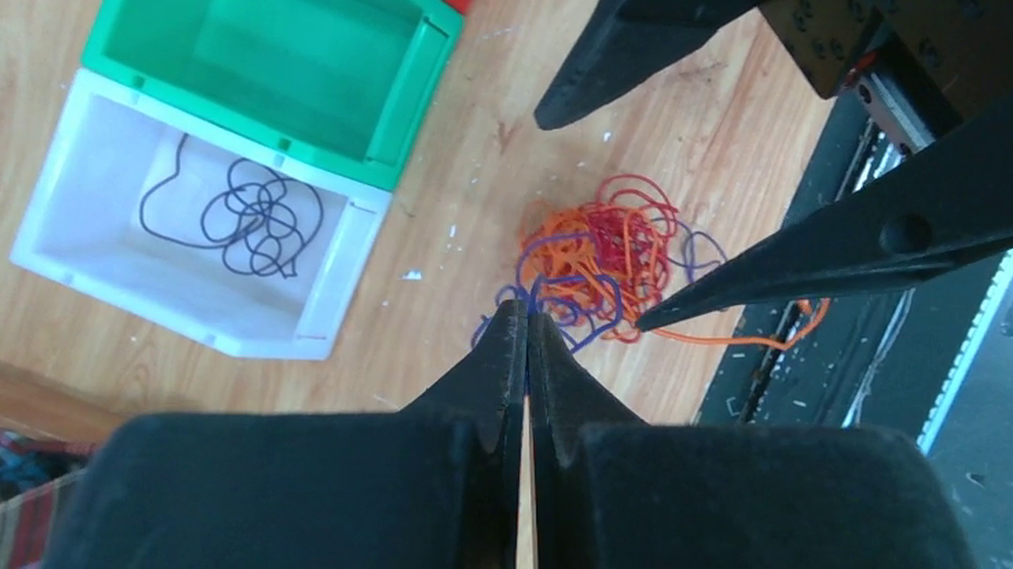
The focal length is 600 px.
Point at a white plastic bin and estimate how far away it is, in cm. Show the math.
Position in the image: (341, 274)
Edge pixels: (158, 323), (235, 135)
Apparent size = √((235 − 158)² + (323 − 135)²) = 203 px
Real size ≈ 11.9 cm
Depth = focal length × real size ÷ apparent size = 600 × 11.9 ÷ 203 = 35.2 cm
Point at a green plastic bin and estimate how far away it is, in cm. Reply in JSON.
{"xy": [410, 95], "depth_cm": 37.2}
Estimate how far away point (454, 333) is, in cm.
42.3
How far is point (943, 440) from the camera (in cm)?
42.5
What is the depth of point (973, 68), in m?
0.11
